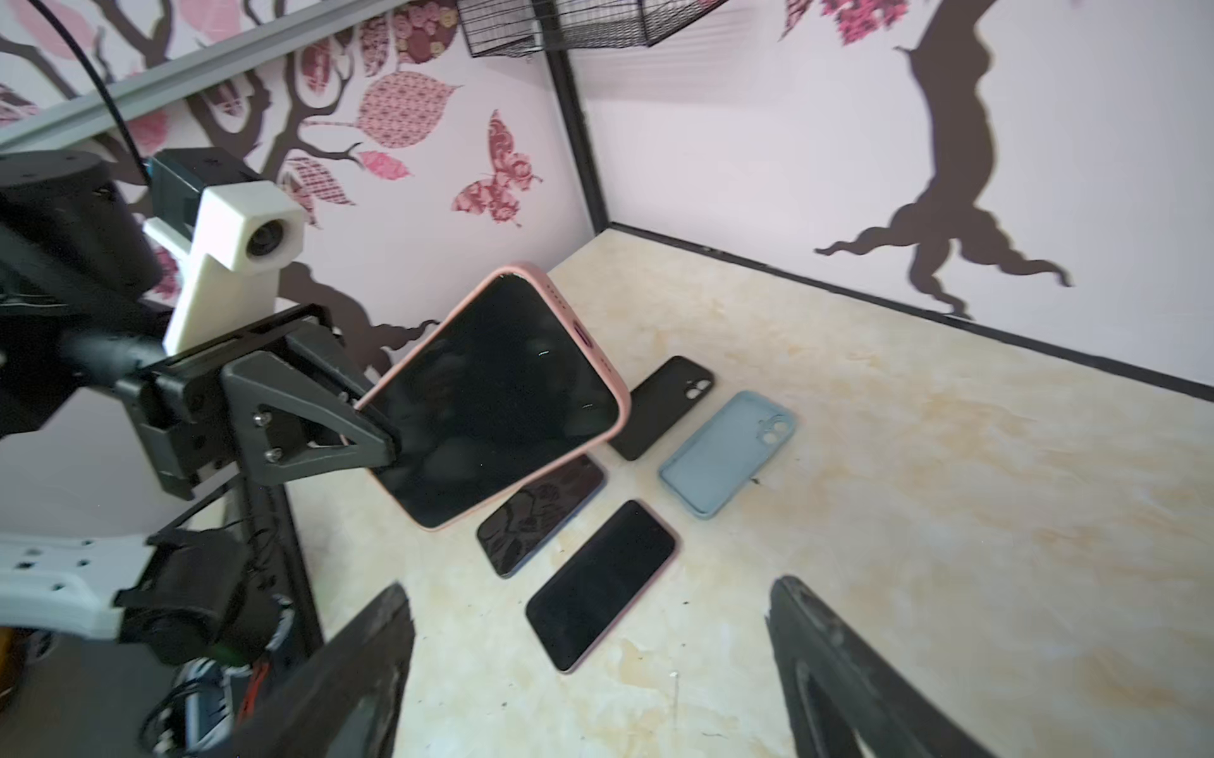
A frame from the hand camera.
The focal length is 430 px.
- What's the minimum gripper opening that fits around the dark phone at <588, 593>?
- 67 millimetres or so.
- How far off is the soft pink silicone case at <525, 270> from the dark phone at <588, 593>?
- Around 335 millimetres.
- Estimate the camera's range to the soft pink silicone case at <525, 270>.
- It's roughly 149 millimetres from the lens.
